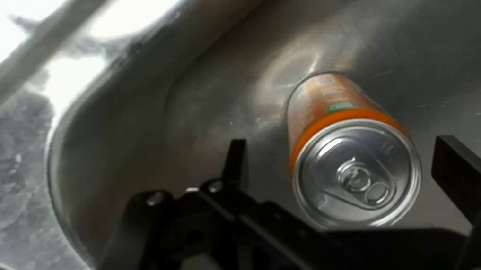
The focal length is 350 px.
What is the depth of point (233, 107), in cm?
24.3
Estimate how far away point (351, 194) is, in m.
0.154
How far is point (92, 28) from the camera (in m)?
0.106
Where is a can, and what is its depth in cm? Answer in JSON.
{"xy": [355, 165], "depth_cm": 14.9}
